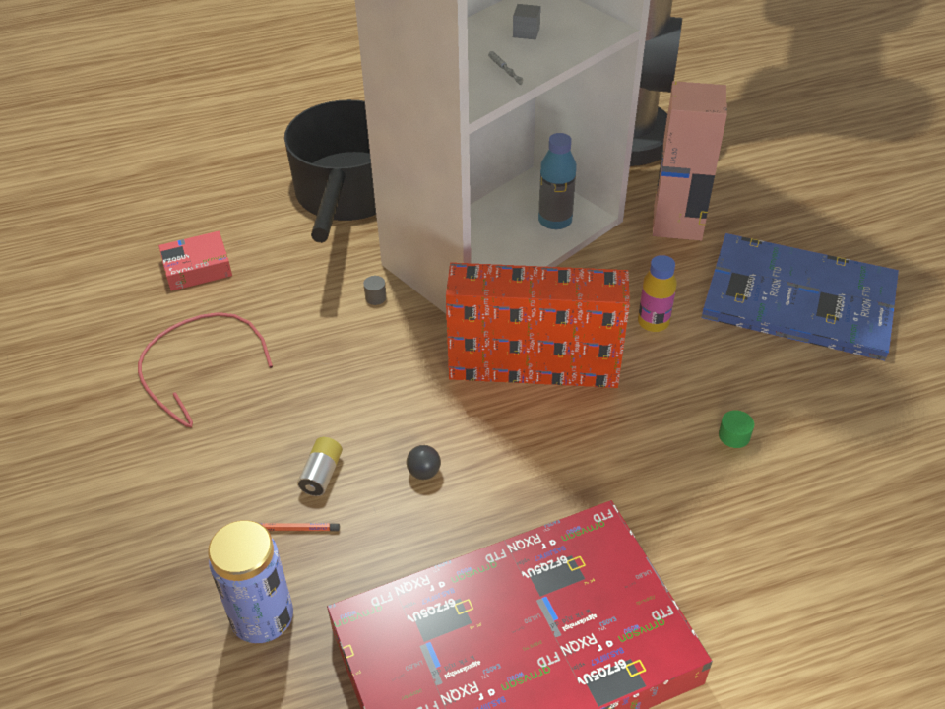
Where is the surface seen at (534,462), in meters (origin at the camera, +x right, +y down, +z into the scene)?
(0.072, 0.126, 1.211)

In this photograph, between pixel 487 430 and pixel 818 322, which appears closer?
pixel 487 430

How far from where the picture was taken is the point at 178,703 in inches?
39.99

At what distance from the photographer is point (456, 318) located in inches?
47.99

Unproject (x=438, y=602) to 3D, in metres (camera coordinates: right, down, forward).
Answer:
(-0.034, 0.246, 1.031)

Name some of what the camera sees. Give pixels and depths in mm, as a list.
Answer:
- pencil (302, 527): 1144 mm
- cylinder (375, 290): 1373 mm

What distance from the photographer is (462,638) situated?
3.295 ft

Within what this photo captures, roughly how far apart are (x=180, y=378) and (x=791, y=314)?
2.582ft

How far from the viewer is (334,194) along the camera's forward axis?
1385 millimetres

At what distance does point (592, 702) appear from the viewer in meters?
0.959

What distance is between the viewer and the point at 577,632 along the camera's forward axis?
100.7 centimetres

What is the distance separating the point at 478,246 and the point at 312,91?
0.498 m

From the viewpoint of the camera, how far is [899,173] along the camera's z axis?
61.98 inches

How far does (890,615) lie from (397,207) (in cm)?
74.4

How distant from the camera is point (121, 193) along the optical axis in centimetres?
156.2

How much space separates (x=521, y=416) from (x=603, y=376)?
113mm

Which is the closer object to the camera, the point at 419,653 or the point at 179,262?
the point at 419,653
